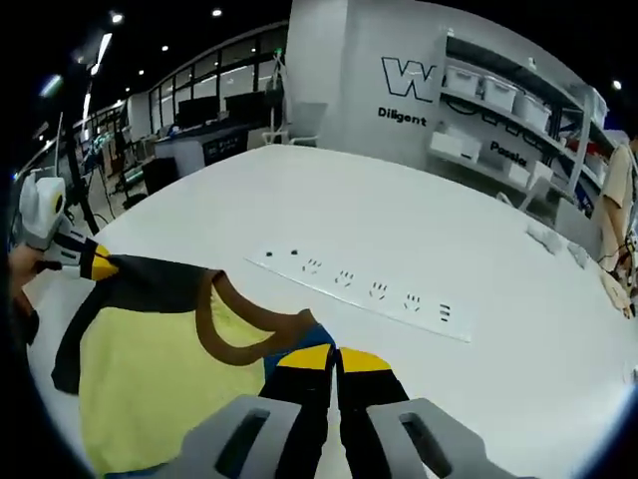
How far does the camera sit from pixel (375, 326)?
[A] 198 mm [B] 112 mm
[A]
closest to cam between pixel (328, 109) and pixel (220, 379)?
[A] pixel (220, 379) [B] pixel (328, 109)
[A]
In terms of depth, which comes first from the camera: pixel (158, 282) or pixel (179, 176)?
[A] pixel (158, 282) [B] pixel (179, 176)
[A]
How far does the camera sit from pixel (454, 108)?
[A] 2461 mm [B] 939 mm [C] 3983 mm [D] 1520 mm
[D]
